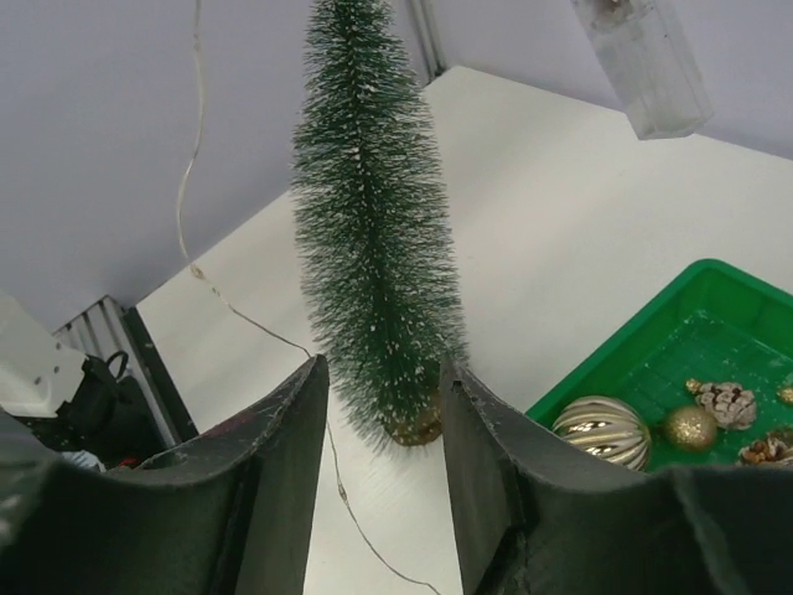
Does the brown ball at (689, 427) appear somewhere other than right of the photo's centre? Return JSON. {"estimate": "no"}
Would the brown ball be on the right or left hand side of a person looking over the camera's shoulder? Return JSON. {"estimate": "right"}
If I tell the robot to shift its gripper leftward in the camera frame, will that help it reach the pine cone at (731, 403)? Return JSON. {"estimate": "no"}
